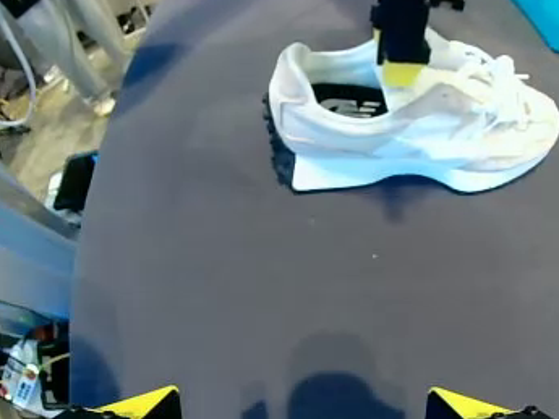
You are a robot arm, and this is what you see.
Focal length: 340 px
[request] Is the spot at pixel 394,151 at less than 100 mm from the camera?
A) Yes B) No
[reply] B
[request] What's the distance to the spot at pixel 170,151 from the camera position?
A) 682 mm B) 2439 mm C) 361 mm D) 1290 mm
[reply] C
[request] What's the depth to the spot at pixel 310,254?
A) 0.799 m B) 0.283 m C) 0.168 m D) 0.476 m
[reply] B
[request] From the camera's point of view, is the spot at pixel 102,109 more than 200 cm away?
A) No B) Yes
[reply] A
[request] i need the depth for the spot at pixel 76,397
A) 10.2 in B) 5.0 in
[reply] A
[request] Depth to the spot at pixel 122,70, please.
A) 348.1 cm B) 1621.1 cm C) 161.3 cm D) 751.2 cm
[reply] C
